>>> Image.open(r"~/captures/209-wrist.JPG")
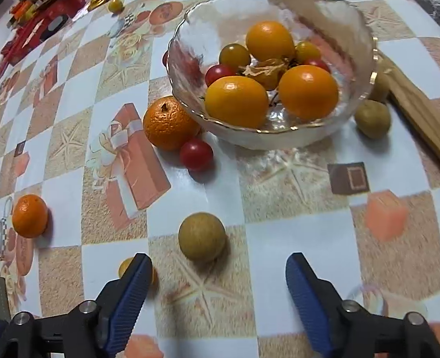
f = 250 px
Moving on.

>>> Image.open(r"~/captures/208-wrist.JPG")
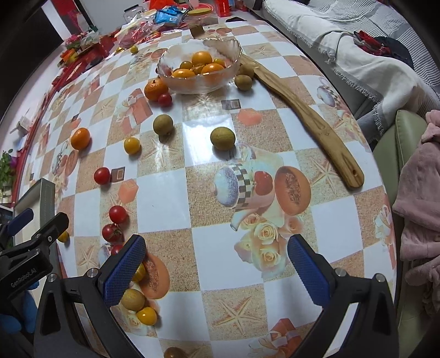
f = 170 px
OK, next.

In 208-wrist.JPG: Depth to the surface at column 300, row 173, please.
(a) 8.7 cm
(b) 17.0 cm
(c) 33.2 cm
(b) 17.0 cm
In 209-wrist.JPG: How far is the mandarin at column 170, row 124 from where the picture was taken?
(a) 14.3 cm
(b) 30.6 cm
(a) 14.3 cm
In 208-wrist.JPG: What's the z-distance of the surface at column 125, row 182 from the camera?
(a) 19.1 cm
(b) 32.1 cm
(a) 19.1 cm
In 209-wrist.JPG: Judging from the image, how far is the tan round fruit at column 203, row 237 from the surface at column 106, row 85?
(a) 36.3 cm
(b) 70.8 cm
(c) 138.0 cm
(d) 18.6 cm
(d) 18.6 cm
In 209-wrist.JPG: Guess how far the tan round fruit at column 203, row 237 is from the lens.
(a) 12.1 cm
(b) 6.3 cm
(a) 12.1 cm
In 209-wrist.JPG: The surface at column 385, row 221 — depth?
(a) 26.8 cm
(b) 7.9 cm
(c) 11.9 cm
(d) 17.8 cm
(c) 11.9 cm
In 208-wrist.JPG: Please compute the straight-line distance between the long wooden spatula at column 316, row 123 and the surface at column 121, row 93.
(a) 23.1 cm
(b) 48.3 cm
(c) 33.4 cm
(c) 33.4 cm
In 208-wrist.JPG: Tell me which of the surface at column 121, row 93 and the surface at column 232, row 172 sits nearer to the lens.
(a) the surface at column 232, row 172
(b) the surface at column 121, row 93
(a) the surface at column 232, row 172
